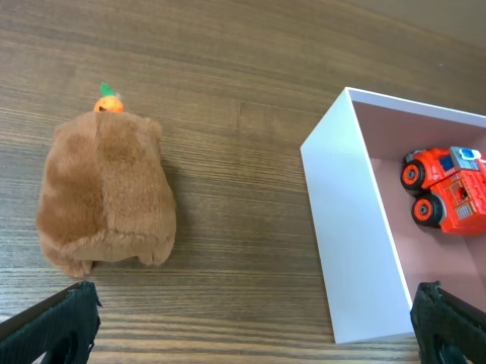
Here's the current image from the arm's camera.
* **the truck at x=462, y=203 offset from the gripper tips along pointing direction:** 19 cm.
* **lateral move to align with the truck at x=462, y=203:** 19 cm to the right.
* **lateral correction for the brown plush toy at x=106, y=211:** 8 cm to the left.
* **viewer distance to the brown plush toy at x=106, y=211:** 18 cm.
